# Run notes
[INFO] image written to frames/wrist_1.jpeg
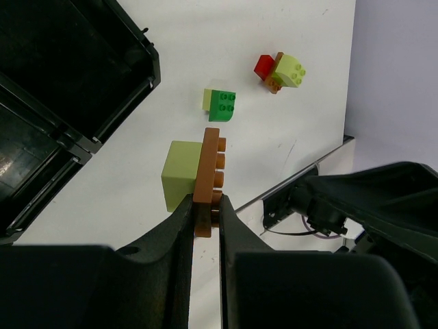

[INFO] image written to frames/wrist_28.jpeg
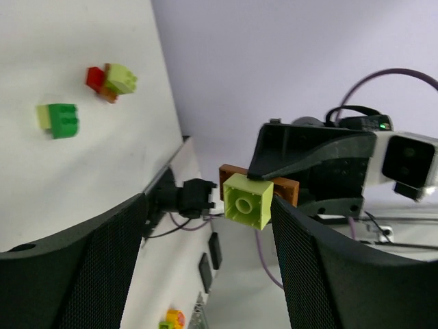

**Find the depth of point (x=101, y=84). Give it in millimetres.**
roughly 460 mm

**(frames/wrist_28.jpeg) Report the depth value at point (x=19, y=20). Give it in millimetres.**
roughly 344 mm

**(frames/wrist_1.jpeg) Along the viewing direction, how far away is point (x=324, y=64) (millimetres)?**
roughly 585 mm

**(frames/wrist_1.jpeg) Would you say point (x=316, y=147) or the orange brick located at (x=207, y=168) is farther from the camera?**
point (x=316, y=147)

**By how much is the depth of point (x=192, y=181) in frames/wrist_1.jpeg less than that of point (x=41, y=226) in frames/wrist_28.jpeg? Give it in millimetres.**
223 mm

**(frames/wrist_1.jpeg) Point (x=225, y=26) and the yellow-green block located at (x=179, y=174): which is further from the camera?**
point (x=225, y=26)

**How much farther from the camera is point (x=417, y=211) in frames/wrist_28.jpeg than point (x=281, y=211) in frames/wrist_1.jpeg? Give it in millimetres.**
207 mm

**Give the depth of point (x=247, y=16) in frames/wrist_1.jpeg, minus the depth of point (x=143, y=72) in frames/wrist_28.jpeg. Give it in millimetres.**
-217 mm

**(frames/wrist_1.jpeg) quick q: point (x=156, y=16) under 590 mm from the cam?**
yes

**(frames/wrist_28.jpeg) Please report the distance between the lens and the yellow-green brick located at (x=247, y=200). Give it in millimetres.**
roughly 187 mm

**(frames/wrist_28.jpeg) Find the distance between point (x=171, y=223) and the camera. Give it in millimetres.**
roughly 761 mm

